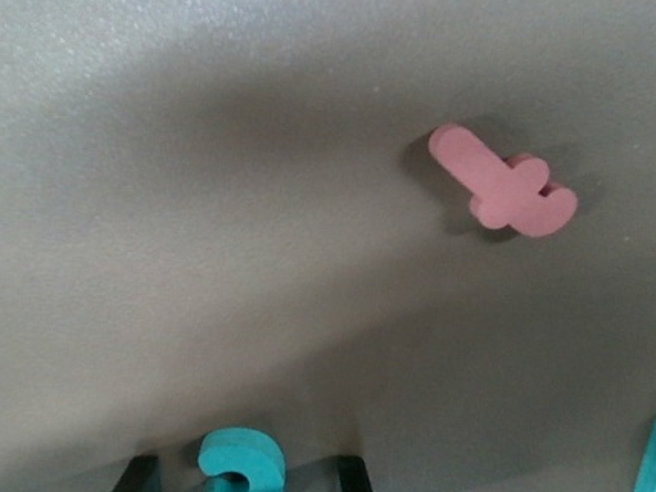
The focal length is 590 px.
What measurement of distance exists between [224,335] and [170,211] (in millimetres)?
32

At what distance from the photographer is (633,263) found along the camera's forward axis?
0.465ft

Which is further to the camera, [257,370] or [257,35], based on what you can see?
[257,370]

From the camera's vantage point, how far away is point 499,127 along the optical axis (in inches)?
5.13

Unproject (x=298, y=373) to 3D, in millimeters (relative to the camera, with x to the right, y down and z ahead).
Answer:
(-7, 31, 144)

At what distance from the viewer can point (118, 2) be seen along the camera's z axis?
0.383 feet

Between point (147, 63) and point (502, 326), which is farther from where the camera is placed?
point (502, 326)

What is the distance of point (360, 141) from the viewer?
129 mm

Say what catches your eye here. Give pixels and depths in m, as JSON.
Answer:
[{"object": "dark red cross-shaped letter", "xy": [506, 181], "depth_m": 0.127}]

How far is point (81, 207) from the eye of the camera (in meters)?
0.13

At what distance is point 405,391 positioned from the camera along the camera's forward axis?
0.15m

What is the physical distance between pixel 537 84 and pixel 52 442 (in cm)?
14.2

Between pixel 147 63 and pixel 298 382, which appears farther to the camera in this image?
pixel 298 382

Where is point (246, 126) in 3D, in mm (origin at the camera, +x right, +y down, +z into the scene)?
(-17, -25, 126)

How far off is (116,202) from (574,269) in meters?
0.10

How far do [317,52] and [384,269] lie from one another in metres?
0.05

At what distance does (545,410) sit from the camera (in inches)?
5.97

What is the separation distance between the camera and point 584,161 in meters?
0.13
